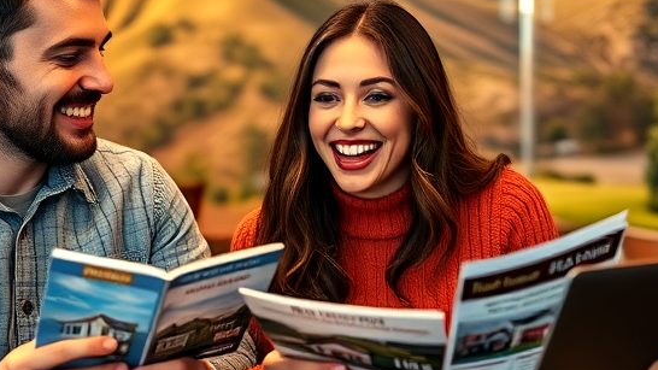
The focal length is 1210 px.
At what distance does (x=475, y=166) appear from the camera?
2.18 m

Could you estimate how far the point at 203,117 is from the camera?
5.56 metres

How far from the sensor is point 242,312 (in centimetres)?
143

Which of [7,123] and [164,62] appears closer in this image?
[7,123]

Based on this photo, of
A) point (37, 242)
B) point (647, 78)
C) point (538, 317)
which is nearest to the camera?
point (538, 317)

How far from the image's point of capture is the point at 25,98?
5.84 feet

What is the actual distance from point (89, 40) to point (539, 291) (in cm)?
87

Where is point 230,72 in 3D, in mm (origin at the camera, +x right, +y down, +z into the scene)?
(-447, -510, 5513)

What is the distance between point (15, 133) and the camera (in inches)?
70.6

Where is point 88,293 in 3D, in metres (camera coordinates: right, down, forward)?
(-0.25, 0.11, 1.25)

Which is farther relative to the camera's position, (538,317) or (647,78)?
(647,78)

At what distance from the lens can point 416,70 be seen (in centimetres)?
213

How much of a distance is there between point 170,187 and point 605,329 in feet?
3.34

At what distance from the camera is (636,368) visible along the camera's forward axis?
1.22 m

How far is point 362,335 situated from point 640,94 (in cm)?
399

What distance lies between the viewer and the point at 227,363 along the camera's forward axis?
1736 millimetres

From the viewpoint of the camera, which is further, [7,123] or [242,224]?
[242,224]

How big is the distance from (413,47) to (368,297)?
443 mm

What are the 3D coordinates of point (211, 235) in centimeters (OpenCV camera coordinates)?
(-47, 20, 487)

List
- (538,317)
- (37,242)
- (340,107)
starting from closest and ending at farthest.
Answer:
(538,317), (37,242), (340,107)

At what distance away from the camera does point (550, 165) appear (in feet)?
16.9

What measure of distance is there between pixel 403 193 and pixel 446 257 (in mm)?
140

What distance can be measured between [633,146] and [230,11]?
1863 millimetres
